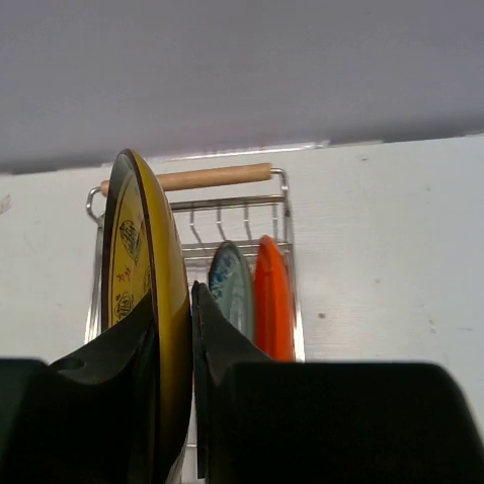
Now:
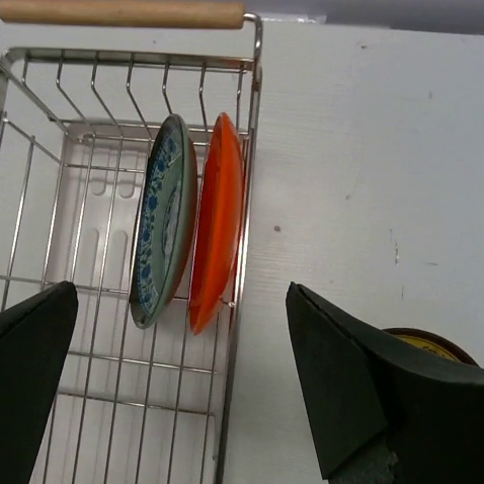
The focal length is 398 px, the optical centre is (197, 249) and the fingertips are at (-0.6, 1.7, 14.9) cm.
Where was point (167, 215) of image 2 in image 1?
[231, 317]
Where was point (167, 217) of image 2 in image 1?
[231, 318]
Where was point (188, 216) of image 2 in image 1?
[251, 317]
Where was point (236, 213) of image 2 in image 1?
[289, 310]
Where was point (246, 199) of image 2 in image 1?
[294, 298]
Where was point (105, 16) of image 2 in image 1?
[174, 184]
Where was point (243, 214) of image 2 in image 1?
[293, 310]
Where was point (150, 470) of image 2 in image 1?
out of view
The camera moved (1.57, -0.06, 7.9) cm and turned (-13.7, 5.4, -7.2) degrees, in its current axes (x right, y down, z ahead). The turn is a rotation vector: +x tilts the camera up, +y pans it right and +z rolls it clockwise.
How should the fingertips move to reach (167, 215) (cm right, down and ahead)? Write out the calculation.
Same point in image 1: (231, 317)
Lens distortion: small
Without the rotation = (231, 317) rotated by (13.7, -5.4, 7.2) degrees = (190, 223)
Shift in x = 190 − 167 = 23 px
Pixels from centre = 190 − 197 = -7 px
Depth = (focal length × move right − pixels from centre × move ahead) ÷ shift = (398 × 1.57 − (-7) × 7.9) ÷ 23 = (624.86 − (-55.3)) ÷ 23 = 680.16 ÷ 23 = 29.6 cm
Right of the camera = (x − centre x) × depth ÷ focal length = (167 − 197) × 29.6 ÷ 398 = -2.2 cm
Down from the camera = (y − centre y) × depth ÷ focal length = (215 − 249) × 29.6 ÷ 398 = -2.5 cm
Offset = (right, down, depth) − fingertips = (-2.2, -2.5, 29.6) − (-0.6, 1.7, 14.9) = (-1.6, -4.2, 14.7) cm
If I closed now, would that point be between the fingertips? no
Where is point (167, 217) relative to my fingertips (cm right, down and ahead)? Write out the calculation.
Same point in image 1: (231, 318)
Lens distortion: small
Without the rotation = (231, 318) rotated by (13.7, -5.4, 7.2) degrees = (190, 224)
Shift in x = 190 − 167 = 23 px
Pixels from centre = 190 − 197 = -7 px
Depth = (focal length × move right − pixels from centre × move ahead) ÷ shift = (398 × 1.57 − (-7) × 7.9) ÷ 23 = (624.86 − (-55.3)) ÷ 23 = 680.16 ÷ 23 = 29.6 cm
Right of the camera = (x − centre x) × depth ÷ focal length = (167 − 197) × 29.6 ÷ 398 = -2.2 cm
Down from the camera = (y − centre y) × depth ÷ focal length = (217 − 249) × 29.6 ÷ 398 = -2.4 cm
Offset = (right, down, depth) − fingertips = (-2.2, -2.4, 29.6) − (-0.6, 1.7, 14.9) = (-1.6, -4.1, 14.7) cm
If I closed now, would that point be between the fingertips? no
